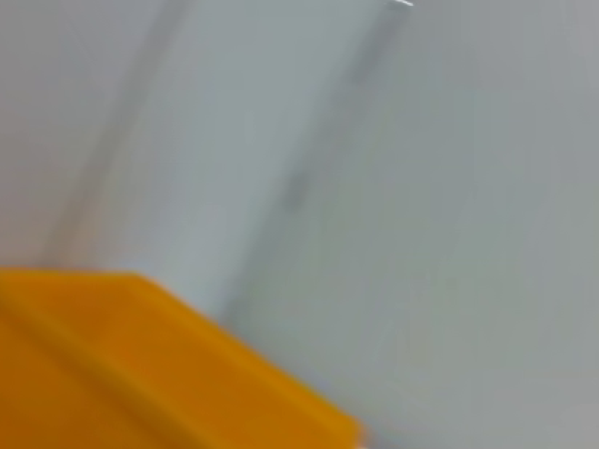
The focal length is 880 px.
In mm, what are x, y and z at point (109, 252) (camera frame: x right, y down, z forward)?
(-127, 18, 588)

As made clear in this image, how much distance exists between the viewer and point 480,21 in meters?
0.838

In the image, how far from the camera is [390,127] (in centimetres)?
86.2

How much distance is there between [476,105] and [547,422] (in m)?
0.294

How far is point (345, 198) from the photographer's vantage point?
2.867 ft

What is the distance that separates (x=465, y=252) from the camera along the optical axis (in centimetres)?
83.6

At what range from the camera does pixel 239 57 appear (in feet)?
2.005

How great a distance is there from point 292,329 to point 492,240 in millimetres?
212

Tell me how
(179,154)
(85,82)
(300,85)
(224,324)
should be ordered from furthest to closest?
1. (224,324)
2. (300,85)
3. (179,154)
4. (85,82)

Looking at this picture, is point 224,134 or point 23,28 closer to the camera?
point 23,28

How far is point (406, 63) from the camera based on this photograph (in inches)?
33.81

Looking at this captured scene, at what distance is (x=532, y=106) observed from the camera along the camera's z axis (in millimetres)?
821

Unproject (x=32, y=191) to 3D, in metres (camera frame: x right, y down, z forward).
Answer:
(-0.145, -0.018, 0.474)

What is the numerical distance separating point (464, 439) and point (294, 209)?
273mm

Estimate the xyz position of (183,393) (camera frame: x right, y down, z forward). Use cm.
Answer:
(-7.1, 10.5, 54.2)

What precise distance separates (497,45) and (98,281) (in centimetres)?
46.7

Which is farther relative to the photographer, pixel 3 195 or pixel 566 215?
pixel 566 215

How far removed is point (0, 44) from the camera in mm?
395

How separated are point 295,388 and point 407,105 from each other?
417mm

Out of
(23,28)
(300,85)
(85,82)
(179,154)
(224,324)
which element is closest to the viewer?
(23,28)

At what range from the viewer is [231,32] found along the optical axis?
0.582 meters

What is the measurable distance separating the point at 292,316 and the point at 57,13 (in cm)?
52.0

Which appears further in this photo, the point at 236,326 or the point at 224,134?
the point at 236,326
